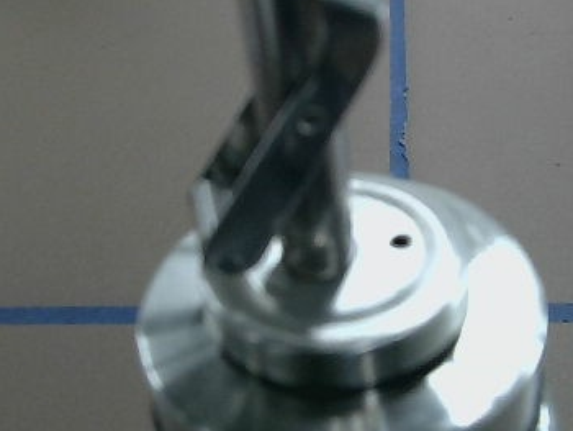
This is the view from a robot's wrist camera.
What depth does the camera see the spot at [2, 338] at? Answer in m. A rough figure will do.
Somewhere near 0.32 metres.
From where this photo was taken, how far away is the spot at [144, 172]? Answer in m. A rough figure will do.
Estimated at 0.40 metres.
Depth reading at the spot at [13, 156]? Answer in m. A rough figure will do.
That's 0.42 metres.
In terms of distance to the camera, which is greater: the spot at [344, 371] or the spot at [519, 31]?
The spot at [519, 31] sits farther back.
Give me the range from the camera to the spot at [472, 395]. Answer in m. A rough figure will do.
The spot at [472, 395] sits about 0.08 metres away.
If I'm looking through this camera, how far away is the spot at [54, 15]? Answer in m. A rough figure will do.
Somewhere near 0.56 metres.
